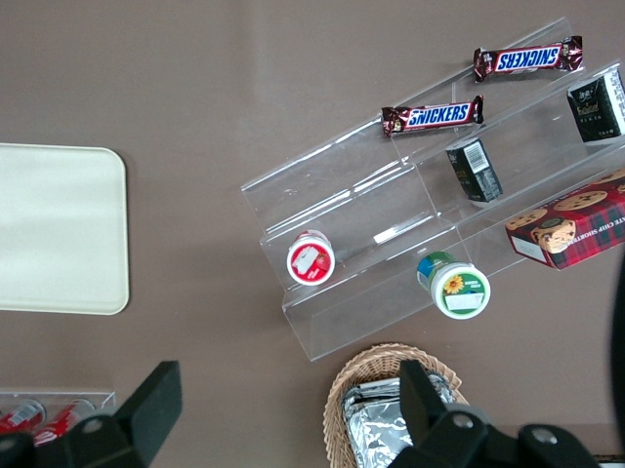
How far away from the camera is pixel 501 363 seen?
0.614 meters

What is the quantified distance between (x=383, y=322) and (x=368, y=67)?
0.352 metres

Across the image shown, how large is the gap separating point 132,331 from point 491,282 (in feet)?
1.839

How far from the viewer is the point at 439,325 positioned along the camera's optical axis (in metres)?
0.604

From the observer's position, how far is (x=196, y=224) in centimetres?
58.2

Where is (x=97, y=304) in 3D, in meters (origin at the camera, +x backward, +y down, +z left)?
(-0.603, 0.114, 0.342)

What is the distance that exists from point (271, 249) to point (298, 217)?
2.40 inches

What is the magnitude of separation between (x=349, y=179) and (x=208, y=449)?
49.8 centimetres

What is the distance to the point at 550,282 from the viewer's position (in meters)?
0.586

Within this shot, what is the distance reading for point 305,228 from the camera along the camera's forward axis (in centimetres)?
57.1

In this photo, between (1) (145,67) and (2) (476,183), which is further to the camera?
(1) (145,67)

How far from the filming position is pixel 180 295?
600 millimetres

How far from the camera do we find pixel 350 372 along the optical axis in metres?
0.578

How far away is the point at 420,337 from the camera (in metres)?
0.610

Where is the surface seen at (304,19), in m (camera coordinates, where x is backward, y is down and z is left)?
(-0.532, -0.289, 0.020)

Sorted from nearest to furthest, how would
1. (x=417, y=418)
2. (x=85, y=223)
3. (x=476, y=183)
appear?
(x=417, y=418) < (x=476, y=183) < (x=85, y=223)

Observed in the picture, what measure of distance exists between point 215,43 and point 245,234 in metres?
0.271

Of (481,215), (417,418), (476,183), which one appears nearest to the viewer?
(417,418)

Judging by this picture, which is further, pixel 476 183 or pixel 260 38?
pixel 260 38

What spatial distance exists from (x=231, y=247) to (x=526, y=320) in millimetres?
465

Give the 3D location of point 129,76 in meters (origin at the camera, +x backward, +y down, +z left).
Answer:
(-0.548, -0.218, 0.266)

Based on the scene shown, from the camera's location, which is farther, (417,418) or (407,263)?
(407,263)

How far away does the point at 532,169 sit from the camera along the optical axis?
1.821 feet
